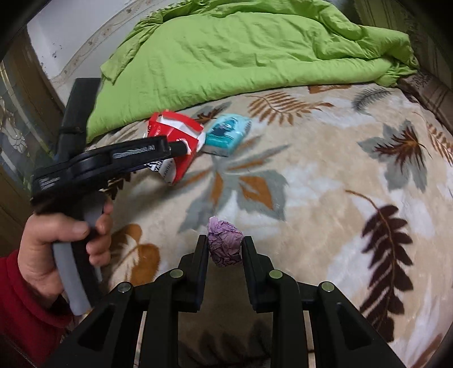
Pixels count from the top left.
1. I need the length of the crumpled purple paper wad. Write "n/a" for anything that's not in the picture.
3.1 cm
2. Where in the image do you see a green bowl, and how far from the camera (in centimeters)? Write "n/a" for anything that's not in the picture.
n/a
